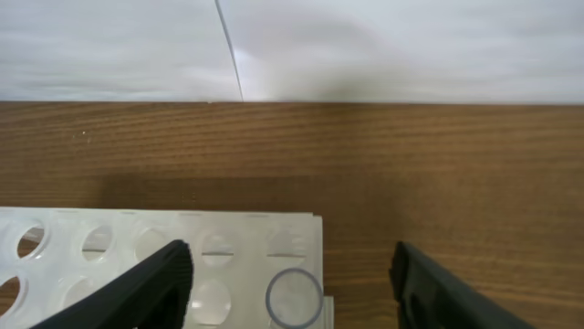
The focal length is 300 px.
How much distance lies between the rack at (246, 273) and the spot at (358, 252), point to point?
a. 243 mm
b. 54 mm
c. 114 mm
c
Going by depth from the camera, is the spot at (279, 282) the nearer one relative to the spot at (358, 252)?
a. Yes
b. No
a
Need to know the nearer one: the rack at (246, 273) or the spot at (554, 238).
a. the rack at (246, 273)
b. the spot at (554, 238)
a
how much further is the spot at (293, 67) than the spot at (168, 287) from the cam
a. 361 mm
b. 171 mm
b
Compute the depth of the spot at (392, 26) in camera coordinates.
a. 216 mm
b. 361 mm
a
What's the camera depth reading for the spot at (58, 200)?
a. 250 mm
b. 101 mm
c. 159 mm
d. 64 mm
a
